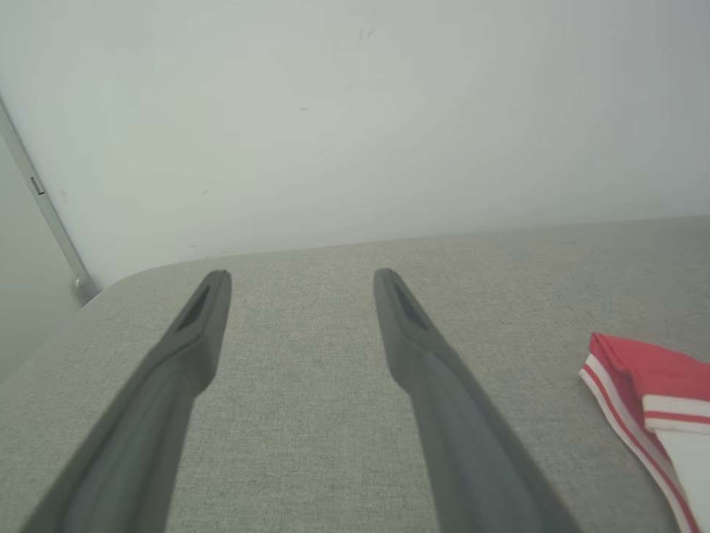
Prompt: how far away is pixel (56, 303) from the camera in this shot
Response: 69.1 centimeters.

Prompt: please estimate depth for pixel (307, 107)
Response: 57.5 centimeters.

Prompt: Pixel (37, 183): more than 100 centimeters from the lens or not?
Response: No.

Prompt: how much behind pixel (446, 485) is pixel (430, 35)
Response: 45.9 centimeters.

